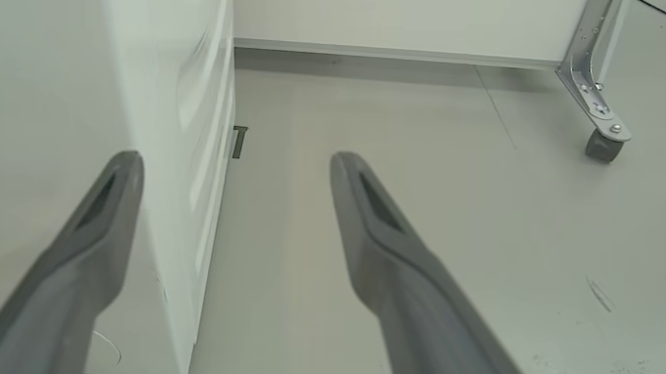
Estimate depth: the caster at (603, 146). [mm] 791 millimeters
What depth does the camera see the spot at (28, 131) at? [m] 0.221 meters
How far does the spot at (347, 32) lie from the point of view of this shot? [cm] 81.3 centimeters
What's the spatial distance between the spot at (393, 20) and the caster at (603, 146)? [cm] 35.3 centimeters
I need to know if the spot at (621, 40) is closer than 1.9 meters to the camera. yep
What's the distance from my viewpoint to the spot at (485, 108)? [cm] 87.7 centimeters
